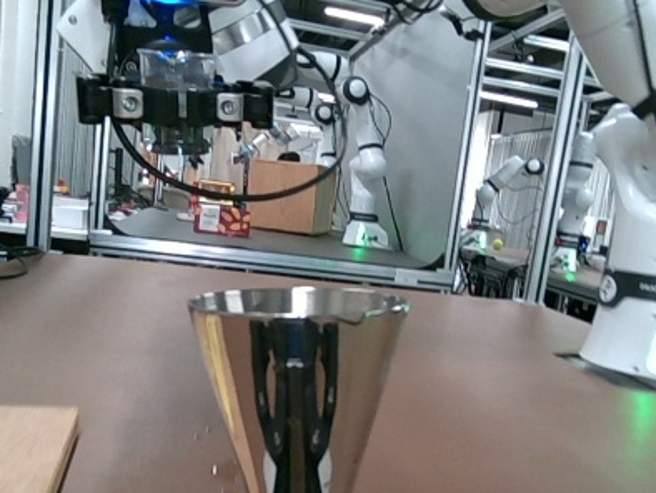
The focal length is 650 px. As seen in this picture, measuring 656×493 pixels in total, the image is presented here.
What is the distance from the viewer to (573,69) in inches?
64.03

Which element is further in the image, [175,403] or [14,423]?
[175,403]

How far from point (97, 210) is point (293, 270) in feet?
2.170

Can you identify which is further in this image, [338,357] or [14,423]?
[14,423]

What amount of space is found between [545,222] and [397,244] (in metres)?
1.171

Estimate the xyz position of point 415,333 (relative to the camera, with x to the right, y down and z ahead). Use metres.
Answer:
(0.141, 0.142, 1.031)

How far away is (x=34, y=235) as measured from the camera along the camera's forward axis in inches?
55.64

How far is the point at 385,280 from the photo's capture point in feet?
6.994

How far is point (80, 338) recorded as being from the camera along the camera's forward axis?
75.0 centimetres

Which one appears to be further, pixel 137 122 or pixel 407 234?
pixel 407 234

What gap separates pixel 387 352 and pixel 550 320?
53.08 inches

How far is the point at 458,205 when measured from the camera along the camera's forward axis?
7.294 ft

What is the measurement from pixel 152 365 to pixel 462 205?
169.3 centimetres

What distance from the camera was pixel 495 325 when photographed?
1235 mm

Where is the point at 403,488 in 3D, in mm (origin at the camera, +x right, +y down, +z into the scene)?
(54, 173, 446)

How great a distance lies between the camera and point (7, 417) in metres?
0.446

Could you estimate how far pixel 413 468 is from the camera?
1.598ft
